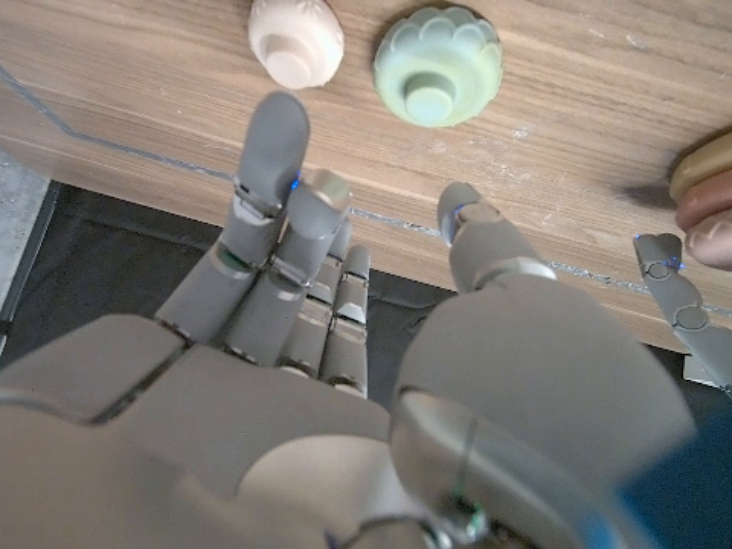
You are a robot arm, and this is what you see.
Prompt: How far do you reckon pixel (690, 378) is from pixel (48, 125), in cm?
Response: approx 113.1 cm

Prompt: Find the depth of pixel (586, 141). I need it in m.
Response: Close to 0.230 m.

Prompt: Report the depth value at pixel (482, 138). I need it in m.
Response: It's roughly 0.244 m from the lens.

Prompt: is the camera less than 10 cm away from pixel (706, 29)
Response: Nope.

